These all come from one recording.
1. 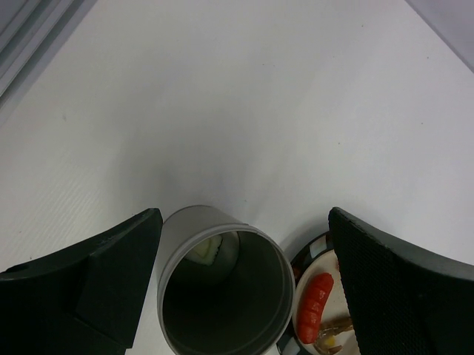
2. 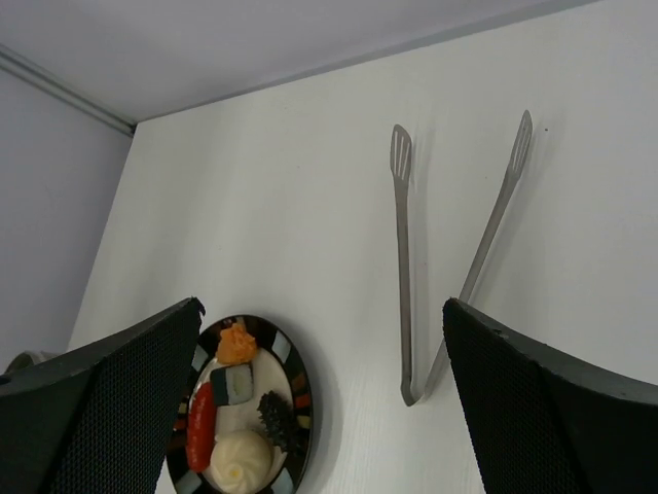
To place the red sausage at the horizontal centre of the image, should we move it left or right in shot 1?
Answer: Left.
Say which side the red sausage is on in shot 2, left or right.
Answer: Left.
